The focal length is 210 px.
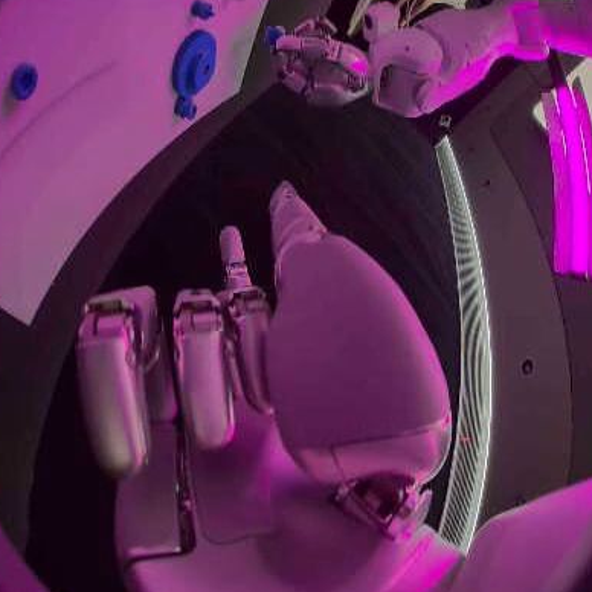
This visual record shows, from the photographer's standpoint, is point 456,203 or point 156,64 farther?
point 456,203

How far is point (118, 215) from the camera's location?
18.7 centimetres

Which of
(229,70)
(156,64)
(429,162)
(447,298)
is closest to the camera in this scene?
(156,64)

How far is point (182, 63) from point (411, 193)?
1.59 metres

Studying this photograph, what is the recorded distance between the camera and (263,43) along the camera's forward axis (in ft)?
0.84

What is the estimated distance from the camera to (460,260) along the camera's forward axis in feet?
4.58

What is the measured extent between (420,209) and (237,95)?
1.47 m

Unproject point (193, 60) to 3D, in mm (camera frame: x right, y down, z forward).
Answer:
(-101, -183, 130)

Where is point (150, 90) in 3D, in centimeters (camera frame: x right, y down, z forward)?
(-13.4, -14.8, 11.9)

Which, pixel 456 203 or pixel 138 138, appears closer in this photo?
pixel 138 138

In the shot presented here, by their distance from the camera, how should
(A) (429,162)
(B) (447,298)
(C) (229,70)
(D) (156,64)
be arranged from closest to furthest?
(D) (156,64), (C) (229,70), (B) (447,298), (A) (429,162)

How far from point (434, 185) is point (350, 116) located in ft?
3.51

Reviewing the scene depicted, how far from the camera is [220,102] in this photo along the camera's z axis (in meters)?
0.25

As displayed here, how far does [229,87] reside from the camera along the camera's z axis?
0.25 metres

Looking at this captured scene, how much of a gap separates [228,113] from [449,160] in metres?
2.63

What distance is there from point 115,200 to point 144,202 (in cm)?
6.5

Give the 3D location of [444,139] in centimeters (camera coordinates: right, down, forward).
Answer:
(196.5, -156.3, 193.6)

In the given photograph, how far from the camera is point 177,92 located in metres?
0.15

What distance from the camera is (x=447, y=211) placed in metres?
1.64

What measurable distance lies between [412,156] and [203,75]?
2.00m

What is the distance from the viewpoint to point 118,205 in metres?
0.18

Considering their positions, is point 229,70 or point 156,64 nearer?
point 156,64

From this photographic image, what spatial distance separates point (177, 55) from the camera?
0.12 meters
